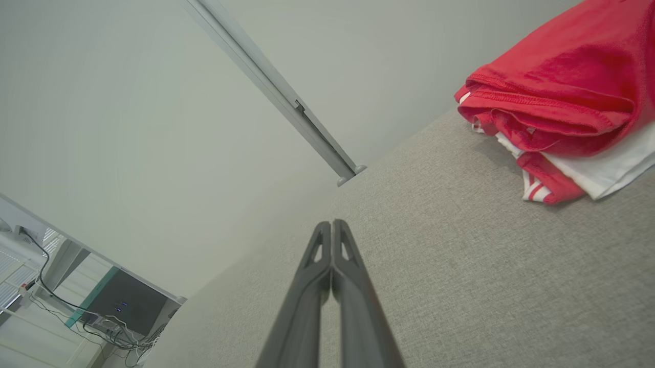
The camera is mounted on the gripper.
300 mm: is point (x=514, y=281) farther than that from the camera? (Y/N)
N
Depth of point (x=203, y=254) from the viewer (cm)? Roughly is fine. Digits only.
102
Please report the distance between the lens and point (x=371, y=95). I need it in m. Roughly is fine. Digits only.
0.67
